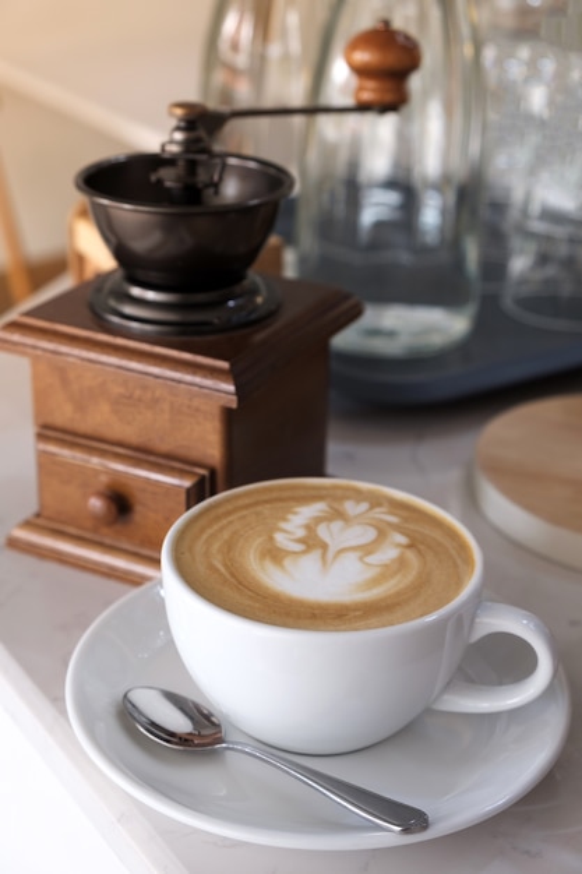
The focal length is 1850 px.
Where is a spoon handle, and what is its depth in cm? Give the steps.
Pixel: (344, 792)
Edges: (225, 740), (424, 828)
Size in the image = sqrt((424 - 225)^2 + (828 - 740)^2) = 218 px
Physical size ≈ 6.6 cm
Distance from the camera = focal length * physical size / size in the image = 1850 * 6.6 / 218 = 56.0 cm
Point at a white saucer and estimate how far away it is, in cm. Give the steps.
Pixel: (275, 800)
Edges: (70, 716), (543, 775)
Size in the image = sqrt((543 - 70)^2 + (775 - 716)^2) = 477 px
Physical size ≈ 15.1 cm
Distance from the camera = focal length * physical size / size in the image = 1850 * 15.1 / 477 = 58.6 cm
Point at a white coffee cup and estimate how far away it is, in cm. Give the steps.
Pixel: (330, 656)
Edges: (162, 575), (553, 668)
Size in the image = sqrt((553 - 162)^2 + (668 - 575)^2) = 402 px
Physical size ≈ 12.5 cm
Distance from the camera = focal length * physical size / size in the image = 1850 * 12.5 / 402 = 57.5 cm
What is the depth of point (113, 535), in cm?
71.8
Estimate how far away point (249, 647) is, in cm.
56.0
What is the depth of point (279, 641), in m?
0.555
